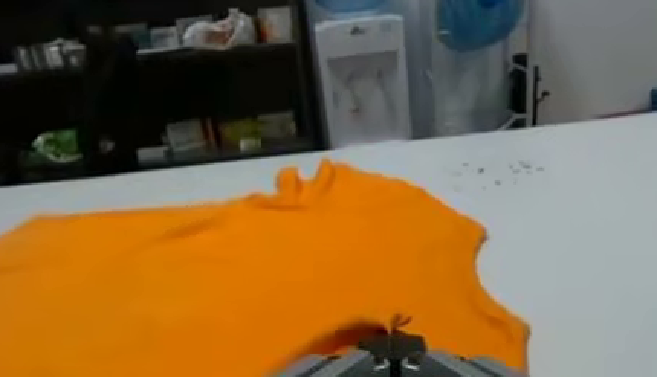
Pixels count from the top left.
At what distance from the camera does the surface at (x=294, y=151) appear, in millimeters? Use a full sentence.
The surface at (x=294, y=151) sits 1934 millimeters from the camera.
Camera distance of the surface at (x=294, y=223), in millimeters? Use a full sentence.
The range from the camera to the surface at (x=294, y=223) is 540 millimeters.
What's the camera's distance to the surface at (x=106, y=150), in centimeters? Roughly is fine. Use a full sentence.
Seen from the camera, the surface at (x=106, y=150) lies at a depth of 152 centimeters.
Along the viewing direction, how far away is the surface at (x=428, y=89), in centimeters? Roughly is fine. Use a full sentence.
From the lens, the surface at (x=428, y=89) is about 187 centimeters away.
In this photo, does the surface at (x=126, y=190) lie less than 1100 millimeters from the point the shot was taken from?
Yes
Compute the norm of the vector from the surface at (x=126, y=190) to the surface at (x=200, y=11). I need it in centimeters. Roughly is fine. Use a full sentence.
distance from the surface at (x=126, y=190) to the surface at (x=200, y=11) is roughly 150 centimeters
